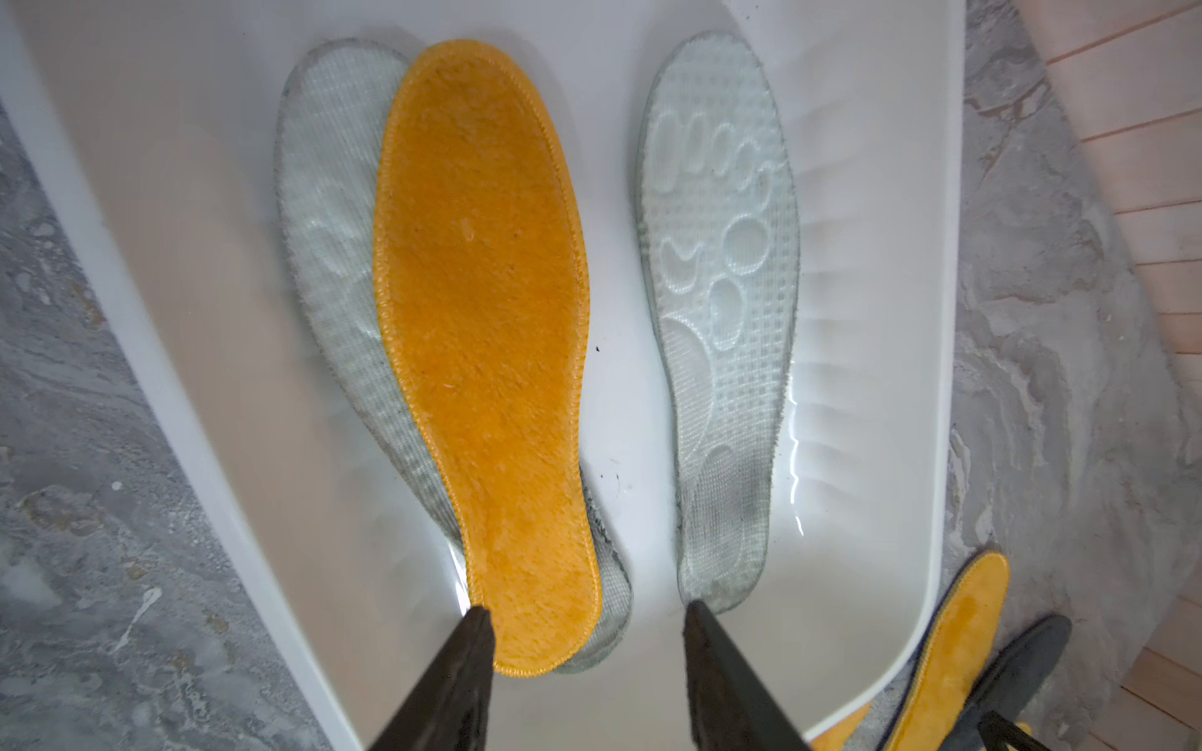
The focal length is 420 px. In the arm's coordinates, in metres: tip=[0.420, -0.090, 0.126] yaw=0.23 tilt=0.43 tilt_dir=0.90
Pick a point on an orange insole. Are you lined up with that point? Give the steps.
Orange insole: pixel (482, 325)
Spot straight below the gripper: (523, 479)
Gap right in the picture ≈ -0.012 m
Gap up in the picture ≈ 0.057 m
Picture right, in the arm's axes = (cos(yaw), sin(yaw)) = (cos(0.23), sin(0.23)) = (0.974, 0.228)
Picture up, in the arm's axes = (-sin(yaw), cos(yaw)) = (-0.228, 0.974)
Move = gap right × picture right + gap up × picture up = -0.012 × (0.974, 0.228) + 0.057 × (-0.228, 0.974) = (-0.025, 0.053) m
Target = tip + move = (0.420, -0.090) + (-0.025, 0.053) = (0.395, -0.037) m
Distance to move = √((-0.025)² + 0.053²) = 0.059 m
Lined up (within 0.02 m)? 0.059 ≥ 0.02, so no
